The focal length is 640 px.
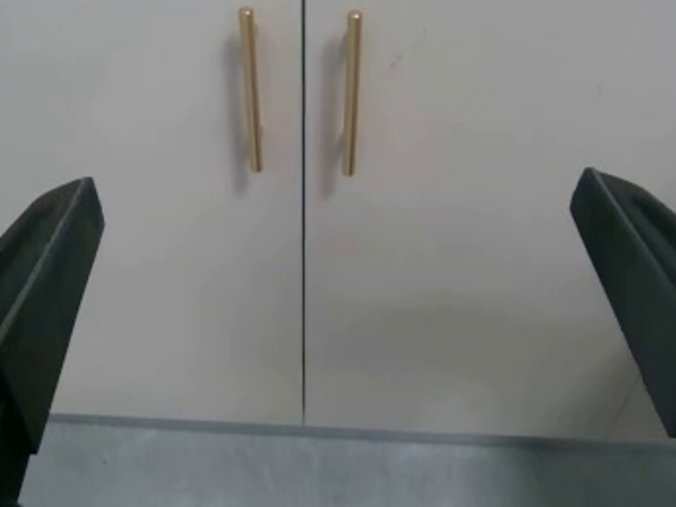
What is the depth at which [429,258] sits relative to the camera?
64.0cm

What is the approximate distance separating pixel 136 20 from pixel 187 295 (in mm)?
305

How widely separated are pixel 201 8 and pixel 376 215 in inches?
9.71

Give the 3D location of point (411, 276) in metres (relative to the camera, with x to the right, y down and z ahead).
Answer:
(0.074, 0.022, 0.656)

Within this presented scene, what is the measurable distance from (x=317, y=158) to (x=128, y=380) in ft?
1.34

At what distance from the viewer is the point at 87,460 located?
885 mm

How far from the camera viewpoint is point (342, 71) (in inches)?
19.44

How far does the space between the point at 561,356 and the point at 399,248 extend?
26.6 cm

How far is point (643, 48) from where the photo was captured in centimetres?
48.9

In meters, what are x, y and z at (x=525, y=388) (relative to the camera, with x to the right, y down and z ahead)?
(0.230, 0.165, 0.798)

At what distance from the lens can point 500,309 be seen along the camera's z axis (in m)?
0.69

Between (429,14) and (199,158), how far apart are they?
0.23 metres

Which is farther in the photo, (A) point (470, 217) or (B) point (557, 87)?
(A) point (470, 217)

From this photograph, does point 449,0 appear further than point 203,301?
No

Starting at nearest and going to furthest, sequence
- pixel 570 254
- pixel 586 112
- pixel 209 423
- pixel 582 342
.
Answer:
1. pixel 586 112
2. pixel 570 254
3. pixel 582 342
4. pixel 209 423

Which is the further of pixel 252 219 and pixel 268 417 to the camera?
pixel 268 417

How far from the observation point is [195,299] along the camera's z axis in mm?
672

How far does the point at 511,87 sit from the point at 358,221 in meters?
0.18

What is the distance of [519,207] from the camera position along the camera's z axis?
0.60m

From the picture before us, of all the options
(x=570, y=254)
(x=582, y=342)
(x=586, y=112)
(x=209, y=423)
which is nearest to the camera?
(x=586, y=112)

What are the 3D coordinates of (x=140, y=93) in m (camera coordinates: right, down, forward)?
(-0.163, -0.132, 0.500)

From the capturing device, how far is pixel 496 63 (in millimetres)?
494

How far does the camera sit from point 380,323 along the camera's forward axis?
70.6cm
